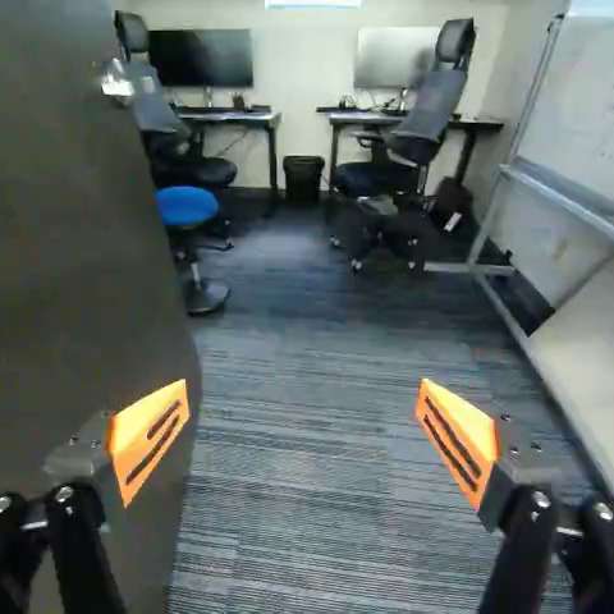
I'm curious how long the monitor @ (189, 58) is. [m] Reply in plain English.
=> The estimate for the length of the monitor @ (189, 58) is 0.79 metres.
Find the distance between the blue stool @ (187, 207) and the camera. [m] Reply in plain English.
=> The blue stool @ (187, 207) is at a depth of 1.29 metres.
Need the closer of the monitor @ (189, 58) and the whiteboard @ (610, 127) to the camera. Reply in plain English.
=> Of the monitor @ (189, 58) and the whiteboard @ (610, 127), the one in front from the camera's view is the whiteboard.
